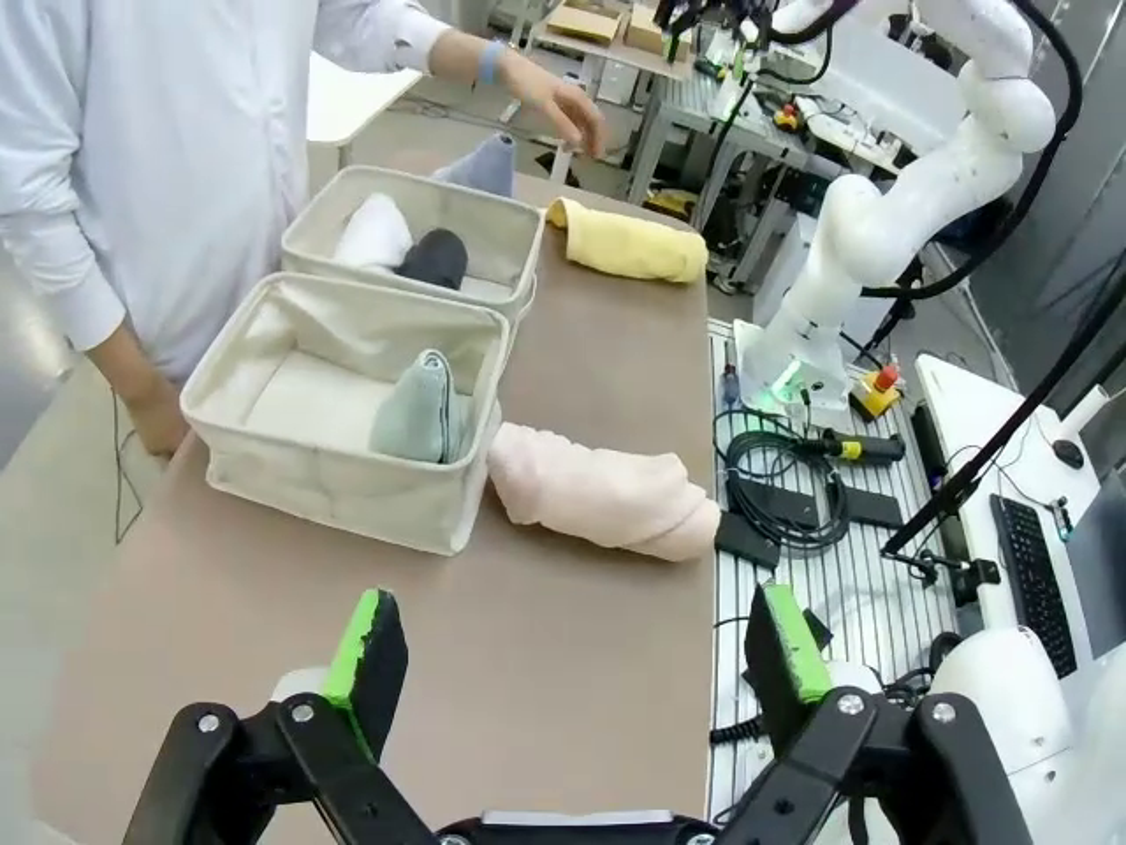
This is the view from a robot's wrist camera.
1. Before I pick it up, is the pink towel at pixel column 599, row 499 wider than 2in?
Yes
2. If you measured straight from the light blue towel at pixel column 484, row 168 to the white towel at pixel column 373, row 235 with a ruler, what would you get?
Approximately 8.0in
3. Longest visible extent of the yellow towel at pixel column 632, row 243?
Approximately 10.2in
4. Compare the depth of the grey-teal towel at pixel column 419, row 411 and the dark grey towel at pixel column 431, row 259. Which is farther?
The dark grey towel
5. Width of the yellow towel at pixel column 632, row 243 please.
Approximately 3.9in
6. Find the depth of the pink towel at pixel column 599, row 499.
Approximately 23.5in
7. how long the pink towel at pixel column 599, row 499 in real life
Approximately 9.3in
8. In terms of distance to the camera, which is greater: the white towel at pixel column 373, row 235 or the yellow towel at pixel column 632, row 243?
The yellow towel
